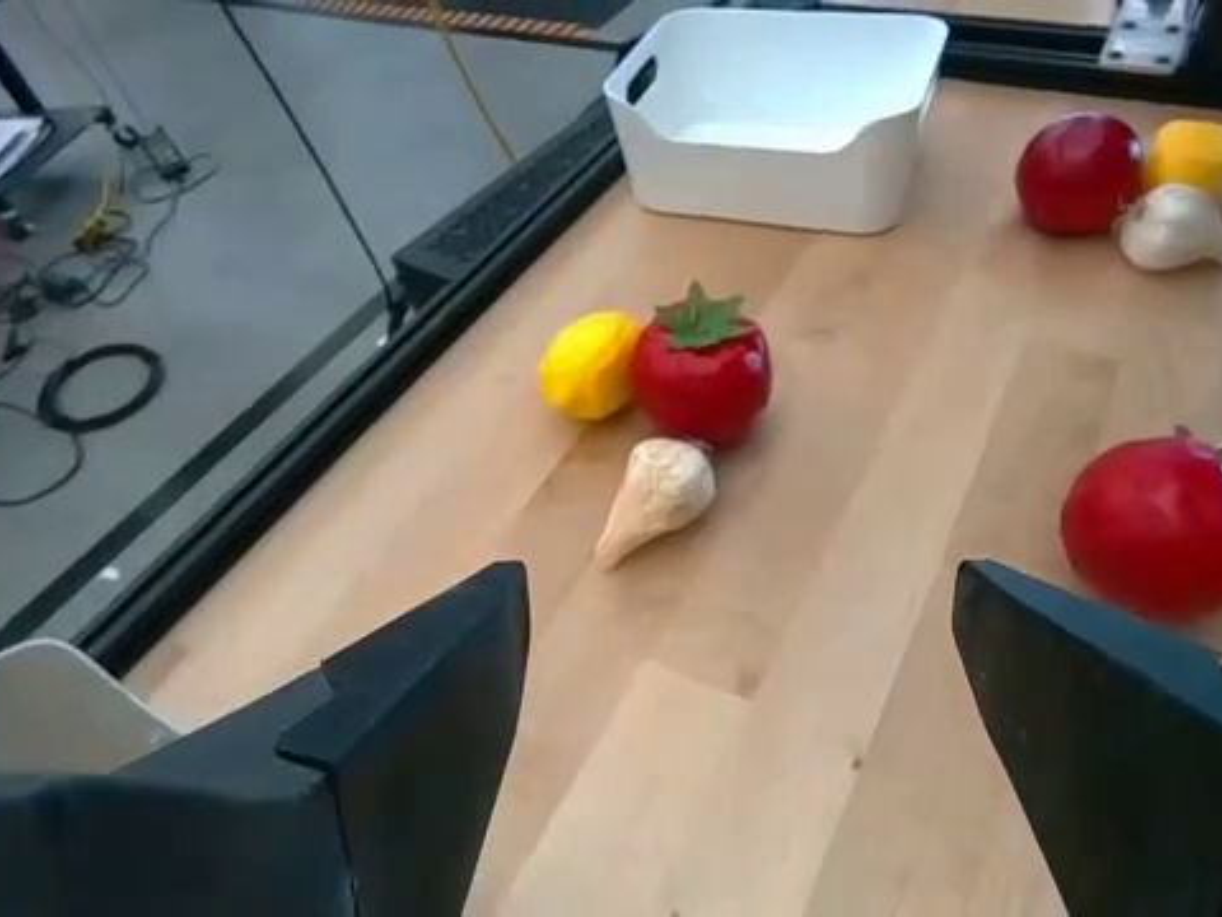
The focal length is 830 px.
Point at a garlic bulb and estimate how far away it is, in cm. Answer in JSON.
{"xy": [668, 487], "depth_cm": 35.8}
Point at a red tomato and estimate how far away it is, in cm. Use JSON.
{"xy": [1164, 518], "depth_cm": 28.9}
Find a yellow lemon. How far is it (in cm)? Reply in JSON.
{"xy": [1187, 156], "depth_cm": 46.8}
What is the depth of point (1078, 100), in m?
0.599
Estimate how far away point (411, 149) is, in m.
2.439
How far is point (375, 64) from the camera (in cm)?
288.5
